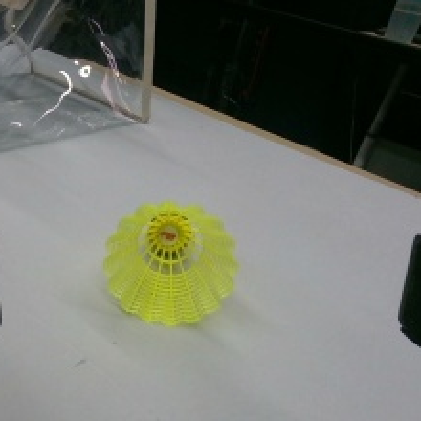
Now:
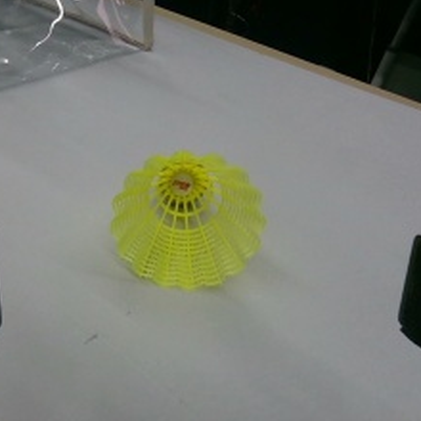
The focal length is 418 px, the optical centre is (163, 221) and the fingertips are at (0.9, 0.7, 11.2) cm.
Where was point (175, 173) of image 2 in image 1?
[162, 224]
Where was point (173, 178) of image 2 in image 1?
[160, 229]
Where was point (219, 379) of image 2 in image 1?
[194, 404]
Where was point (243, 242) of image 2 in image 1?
[220, 284]
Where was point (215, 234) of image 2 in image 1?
[195, 278]
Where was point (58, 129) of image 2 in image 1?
[60, 184]
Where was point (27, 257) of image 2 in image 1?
[25, 289]
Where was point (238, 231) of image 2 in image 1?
[215, 275]
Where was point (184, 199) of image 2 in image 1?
[170, 249]
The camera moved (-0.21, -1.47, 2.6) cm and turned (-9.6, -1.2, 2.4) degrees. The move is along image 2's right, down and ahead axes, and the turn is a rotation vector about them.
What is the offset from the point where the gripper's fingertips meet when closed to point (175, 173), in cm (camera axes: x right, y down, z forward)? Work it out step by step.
In image 1: (162, 224)
Lens distortion: small
Without the rotation = (162, 224) rotated by (9.6, 1.2, -2.4) degrees = (169, 153)
Parallax in y = 153 - 173 = -20 px
Pixels from centre = 153 - 221 = -68 px
Depth = (focal length * move down - pixels from centre * move ahead) / parallax = (418 * (-1.47) - (-68) * 2.6) / (-20) = (-614.46 - (-176.8)) / (-20) = -437.66 / (-20) = 21.9 cm
Right of the camera = (x - centre x) * depth / focal length = (175 - 163) * 21.9 / 418 = 0.6 cm
Down from the camera = (y - centre y) * depth / focal length = (173 - 221) * 21.9 / 418 = -2.5 cm
Offset = (right, down, depth) - fingertips = (0.6, -2.5, 21.9) - (0.9, 0.7, 11.2) = (-0.3, -3.2, 10.7) cm
Would closing now pinch that exact spot? no
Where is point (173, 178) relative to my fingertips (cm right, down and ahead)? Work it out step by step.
In image 1: (160, 229)
Lens distortion: small
Without the rotation = (160, 229) rotated by (9.6, 1.2, -2.4) degrees = (168, 158)
Parallax in y = 158 - 178 = -20 px
Pixels from centre = 158 - 221 = -63 px
Depth = (focal length * move down - pixels from centre * move ahead) / parallax = (418 * (-1.47) - (-63) * 2.6) / (-20) = (-614.46 - (-163.8)) / (-20) = -450.66 / (-20) = 22.5 cm
Right of the camera = (x - centre x) * depth / focal length = (173 - 163) * 22.5 / 418 = 0.5 cm
Down from the camera = (y - centre y) * depth / focal length = (178 - 221) * 22.5 / 418 = -2.3 cm
Offset = (right, down, depth) - fingertips = (0.5, -2.3, 22.5) - (0.9, 0.7, 11.2) = (-0.4, -3.0, 11.3) cm
Would closing now pinch that exact spot? no
